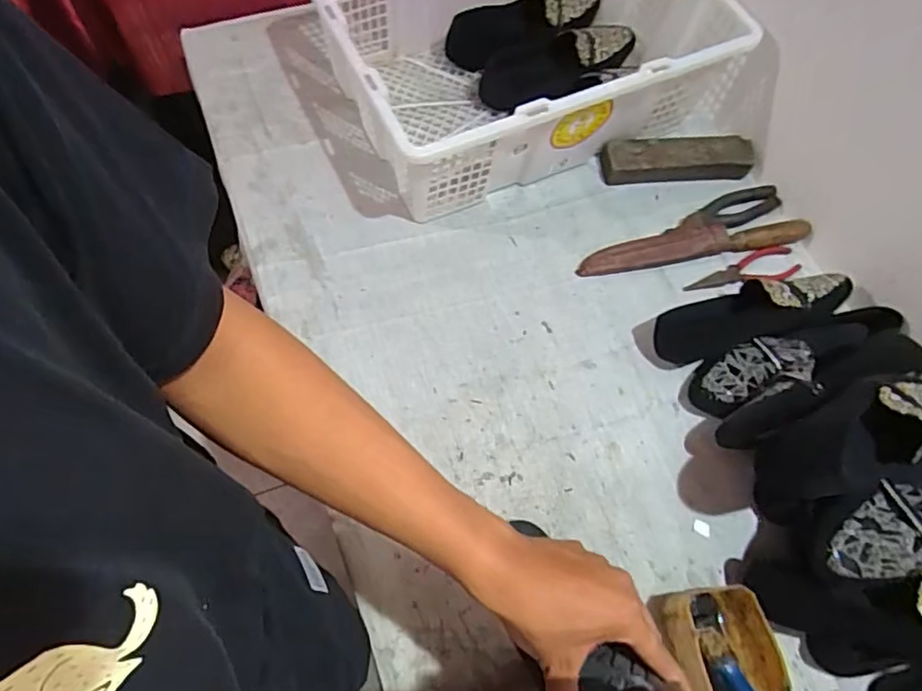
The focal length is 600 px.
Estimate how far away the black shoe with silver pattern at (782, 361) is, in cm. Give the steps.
Edge pixels: (687, 401), (891, 308)
Physical size across the line of sight ≈ 25.3 cm
Apparent size = √((891 − 687)² + (401 − 308)²) = 224 px
Depth = focal length × physical size / apparent size = 600 × 25.3 / 224 = 67.8 cm
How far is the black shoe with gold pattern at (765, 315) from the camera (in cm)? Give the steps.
Edge pixels: (653, 345), (849, 278)
Physical size across the line of sight ≈ 24.2 cm
Apparent size = √((849 − 653)² + (345 − 278)²) = 207 px
Depth = focal length × physical size / apparent size = 600 × 24.2 / 207 = 70.1 cm
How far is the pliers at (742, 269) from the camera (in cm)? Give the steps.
Edge pixels: (684, 286), (799, 270)
Physical size across the line of sight ≈ 14.8 cm
Apparent size = √((799 − 684)² + (286 − 270)²) = 116 px
Depth = focal length × physical size / apparent size = 600 × 14.8 / 116 = 76.6 cm
